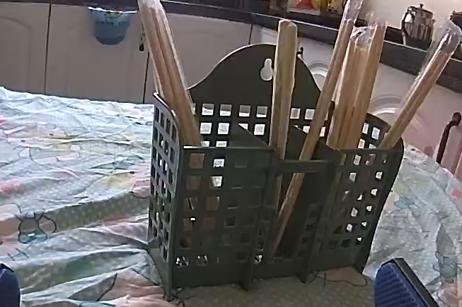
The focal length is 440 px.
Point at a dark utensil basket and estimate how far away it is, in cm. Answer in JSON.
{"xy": [216, 197], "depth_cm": 27.0}
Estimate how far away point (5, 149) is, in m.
0.473
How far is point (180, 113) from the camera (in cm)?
28.4
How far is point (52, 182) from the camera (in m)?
0.414
